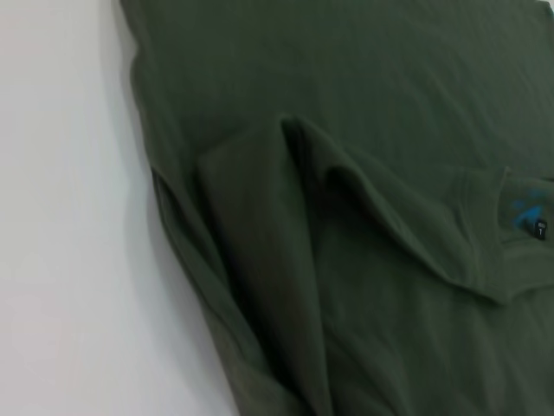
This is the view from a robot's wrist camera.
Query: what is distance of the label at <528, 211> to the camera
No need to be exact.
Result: Roughly 14 in from the viewpoint.
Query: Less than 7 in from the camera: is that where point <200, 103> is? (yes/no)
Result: no
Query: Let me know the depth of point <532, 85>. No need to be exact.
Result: I'd estimate 18 in.
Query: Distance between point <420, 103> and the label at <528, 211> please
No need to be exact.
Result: It comes to 4 in.
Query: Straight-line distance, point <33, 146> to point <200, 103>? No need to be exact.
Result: Roughly 3 in in a straight line.
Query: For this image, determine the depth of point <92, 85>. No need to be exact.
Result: Close to 8 in.
